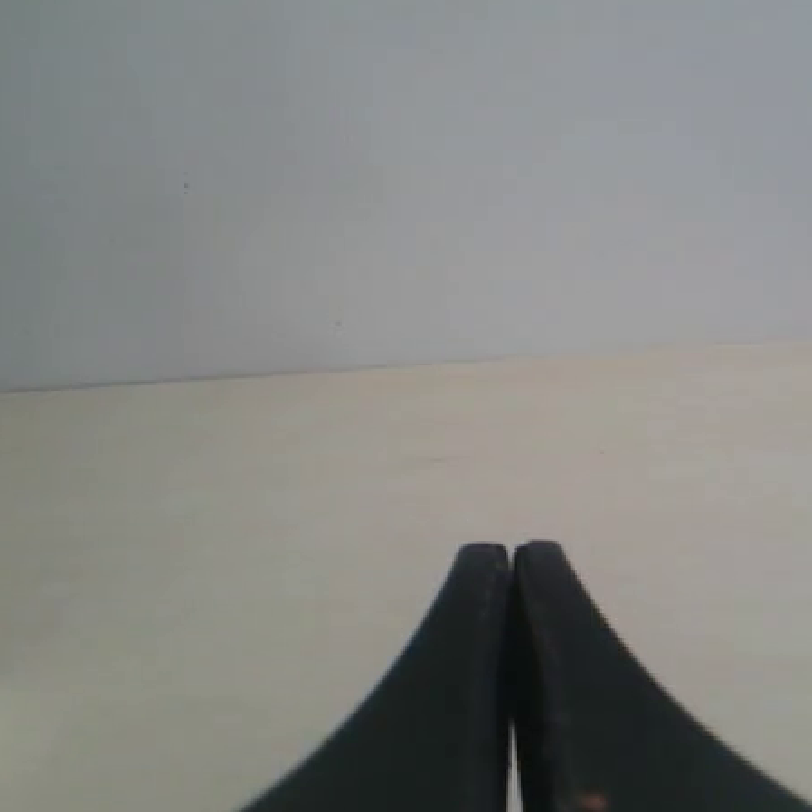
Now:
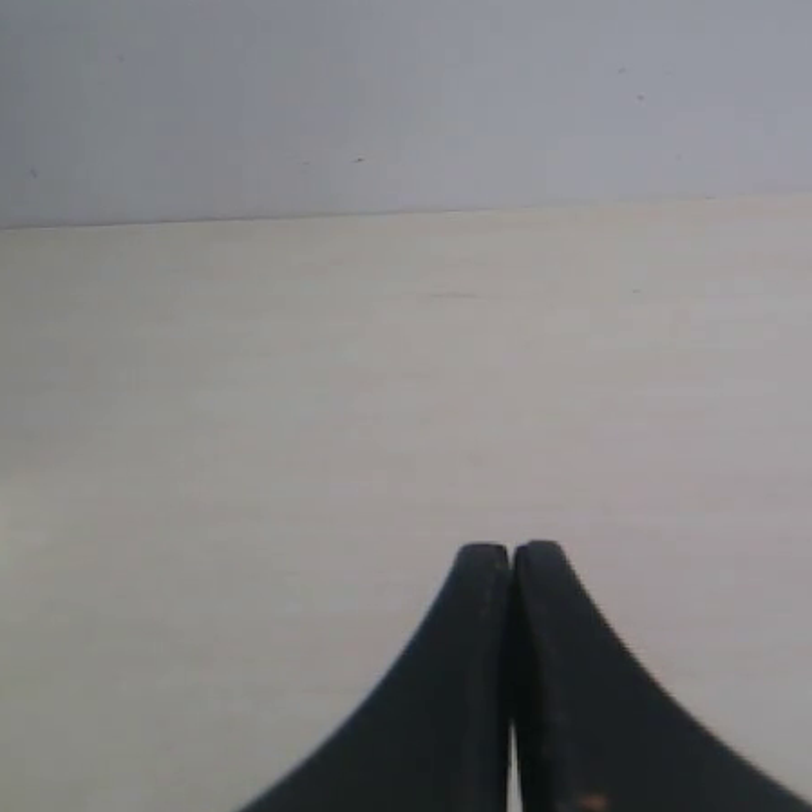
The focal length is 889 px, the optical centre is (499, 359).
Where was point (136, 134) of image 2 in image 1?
[126, 308]
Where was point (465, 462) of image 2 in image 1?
hidden
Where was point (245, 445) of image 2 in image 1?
[236, 641]
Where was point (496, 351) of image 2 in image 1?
[473, 526]
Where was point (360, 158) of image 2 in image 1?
[340, 322]
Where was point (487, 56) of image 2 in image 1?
[457, 232]
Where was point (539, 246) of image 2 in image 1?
[511, 405]
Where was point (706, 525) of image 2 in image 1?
hidden
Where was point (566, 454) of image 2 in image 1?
hidden
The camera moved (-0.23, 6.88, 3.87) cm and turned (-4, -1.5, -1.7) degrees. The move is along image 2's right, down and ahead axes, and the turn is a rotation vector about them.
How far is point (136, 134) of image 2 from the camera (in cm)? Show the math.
In image 1: (126, 308)
Lens distortion: small
With the camera's turn undone = (126, 308) rotated by (4, 1.5, 1.7) degrees = (153, 236)
Parallax in y = 236 - 134 = 102 px
Pixels from centre = 236 - 359 = -123 px
Depth = (focal length · move down - pixels from centre · move ahead) / parallax = (889 · 6.88 - (-123) · 3.87) / 102 = (6116.32 - (-476.01)) / 102 = 6592.33 / 102 = 64.6 cm
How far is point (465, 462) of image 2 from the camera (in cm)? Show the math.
In image 1: hidden, so can't triangulate
Depth by eye ≈ 43.0 cm
